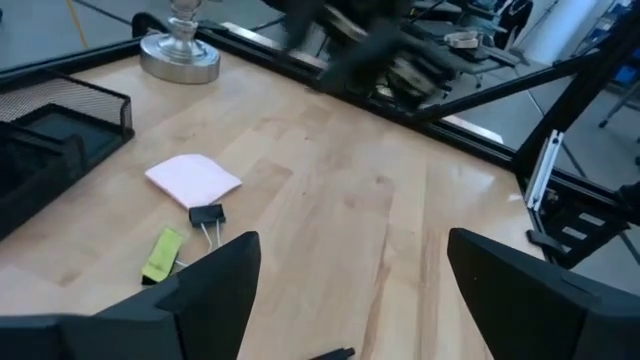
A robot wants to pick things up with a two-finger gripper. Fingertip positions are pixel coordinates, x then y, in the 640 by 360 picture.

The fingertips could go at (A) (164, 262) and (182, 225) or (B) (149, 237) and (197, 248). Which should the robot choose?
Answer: B

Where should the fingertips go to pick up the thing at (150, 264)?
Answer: [[142, 254], [187, 265]]

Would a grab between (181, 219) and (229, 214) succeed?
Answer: Yes

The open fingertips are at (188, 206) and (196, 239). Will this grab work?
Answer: Yes

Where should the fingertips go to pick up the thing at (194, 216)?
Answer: [[173, 220], [238, 217]]

